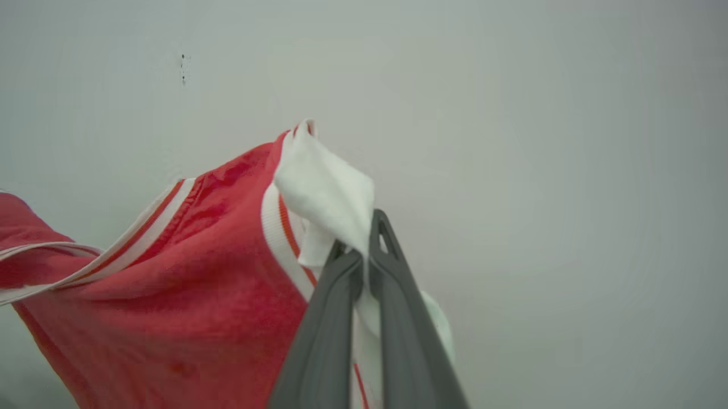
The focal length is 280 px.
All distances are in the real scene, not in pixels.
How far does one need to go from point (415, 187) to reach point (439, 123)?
75 millimetres

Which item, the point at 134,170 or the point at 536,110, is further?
the point at 134,170

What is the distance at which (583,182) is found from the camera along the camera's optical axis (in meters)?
0.287

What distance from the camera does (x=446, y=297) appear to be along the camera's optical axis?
32.4 centimetres

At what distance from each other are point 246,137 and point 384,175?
18.0 cm

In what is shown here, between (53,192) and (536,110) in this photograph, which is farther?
(53,192)

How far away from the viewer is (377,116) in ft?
1.042

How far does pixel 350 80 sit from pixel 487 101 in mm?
154

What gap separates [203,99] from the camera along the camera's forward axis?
1.156 feet

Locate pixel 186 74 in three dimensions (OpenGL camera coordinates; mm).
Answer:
(-229, 165, -354)

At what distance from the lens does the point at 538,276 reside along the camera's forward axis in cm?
30.3

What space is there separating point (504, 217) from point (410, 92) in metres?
0.173

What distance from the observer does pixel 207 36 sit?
344 mm

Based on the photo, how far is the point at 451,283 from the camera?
1.052 feet

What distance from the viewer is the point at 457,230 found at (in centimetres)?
31.4

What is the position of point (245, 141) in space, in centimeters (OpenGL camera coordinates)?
(-14.7, 7.6, -34.7)

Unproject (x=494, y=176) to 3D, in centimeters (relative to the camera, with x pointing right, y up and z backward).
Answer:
(14.4, 2.7, -30.3)

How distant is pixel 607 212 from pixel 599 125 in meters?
0.092

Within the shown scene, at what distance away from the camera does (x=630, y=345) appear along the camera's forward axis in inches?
11.55

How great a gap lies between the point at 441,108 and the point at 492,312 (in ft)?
0.785
